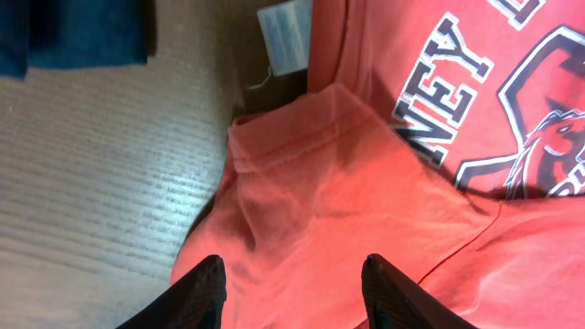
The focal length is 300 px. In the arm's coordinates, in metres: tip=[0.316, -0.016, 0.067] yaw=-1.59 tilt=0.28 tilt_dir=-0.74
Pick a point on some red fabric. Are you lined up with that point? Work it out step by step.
Red fabric: pixel (503, 146)
Where the gripper would land: (270, 199)
Error right in the image ≈ 0.149 m
Error up in the image ≈ 0.023 m
Image right, in the arm's axes = (cos(yaw), sin(yaw)) = (cos(-1.59), sin(-1.59)) = (-0.019, -1.000)
Image up, in the arm's axes = (-sin(yaw), cos(yaw)) = (1.000, -0.019)
Move = error right * image right + error up * image up = 0.149 * (-0.019, -1.000) + 0.023 * (1.000, -0.019) = (0.020, -0.149) m
New position = tip + move = (0.316, -0.016) + (0.020, -0.149) = (0.336, -0.165) m
Distance to move = sqrt(0.020^2 + (-0.149)^2) = 0.150 m
Lined up (within 0.02 m)? 0.150 >= 0.02, so no
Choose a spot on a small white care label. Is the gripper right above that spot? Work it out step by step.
Small white care label: pixel (285, 17)
Where the gripper would land: (270, 199)
Error right in the image ≈ 0.008 m
Error up in the image ≈ 0.090 m
Image right, in the arm's axes = (cos(yaw), sin(yaw)) = (cos(-1.59), sin(-1.59)) = (-0.019, -1.000)
Image up, in the arm's axes = (-sin(yaw), cos(yaw)) = (1.000, -0.019)
Move = error right * image right + error up * image up = 0.008 * (-0.019, -1.000) + 0.090 * (1.000, -0.019) = (0.090, -0.010) m
New position = tip + move = (0.316, -0.016) + (0.090, -0.010) = (0.406, -0.026) m
Distance to move = sqrt(0.090^2 + (-0.010)^2) = 0.091 m
Lined up (within 0.02 m)? 0.091 >= 0.02, so no
